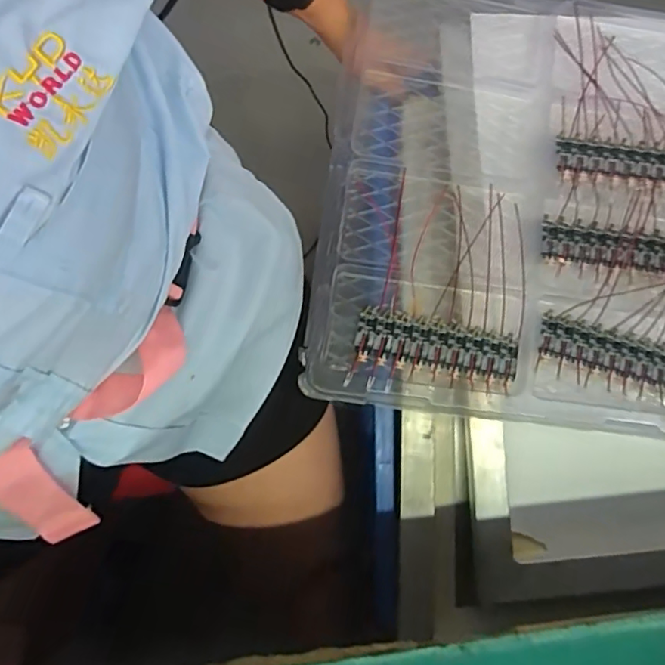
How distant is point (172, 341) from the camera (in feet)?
1.223

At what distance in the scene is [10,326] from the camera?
22.4 centimetres

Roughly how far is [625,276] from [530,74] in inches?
8.26

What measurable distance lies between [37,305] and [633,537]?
1.583 feet

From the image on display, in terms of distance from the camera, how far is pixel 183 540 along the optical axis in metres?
0.567

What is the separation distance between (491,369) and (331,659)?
243 mm

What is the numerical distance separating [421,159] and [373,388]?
21.0 centimetres

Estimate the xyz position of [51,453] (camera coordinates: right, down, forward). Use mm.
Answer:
(-168, 68, 370)

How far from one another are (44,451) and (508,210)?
39.8cm

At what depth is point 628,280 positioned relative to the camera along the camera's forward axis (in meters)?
0.467

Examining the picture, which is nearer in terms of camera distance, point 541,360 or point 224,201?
point 224,201

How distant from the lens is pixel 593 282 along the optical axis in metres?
0.467

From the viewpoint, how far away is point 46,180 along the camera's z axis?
0.201 m

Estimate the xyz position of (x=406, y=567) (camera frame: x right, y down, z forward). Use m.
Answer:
(0.070, 0.197, 0.505)

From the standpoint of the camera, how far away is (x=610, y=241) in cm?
47.1

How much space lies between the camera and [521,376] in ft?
1.520

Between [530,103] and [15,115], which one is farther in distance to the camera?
[530,103]

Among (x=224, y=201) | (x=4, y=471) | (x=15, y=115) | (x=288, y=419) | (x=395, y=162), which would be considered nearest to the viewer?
(x=15, y=115)

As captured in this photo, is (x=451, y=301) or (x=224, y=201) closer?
(x=224, y=201)

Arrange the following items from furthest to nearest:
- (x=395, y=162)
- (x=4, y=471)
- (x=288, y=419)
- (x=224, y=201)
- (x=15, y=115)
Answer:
1. (x=288, y=419)
2. (x=395, y=162)
3. (x=224, y=201)
4. (x=4, y=471)
5. (x=15, y=115)

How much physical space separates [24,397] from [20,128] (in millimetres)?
149

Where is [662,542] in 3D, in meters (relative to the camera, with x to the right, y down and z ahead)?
(0.286, 0.174, 0.467)

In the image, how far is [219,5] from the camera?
851mm
